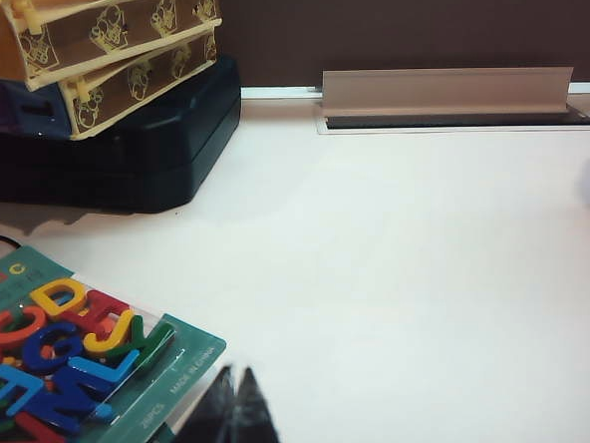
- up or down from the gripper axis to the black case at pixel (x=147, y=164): down
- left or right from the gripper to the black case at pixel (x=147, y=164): left
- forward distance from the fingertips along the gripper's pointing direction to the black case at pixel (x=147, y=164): 31 centimetres
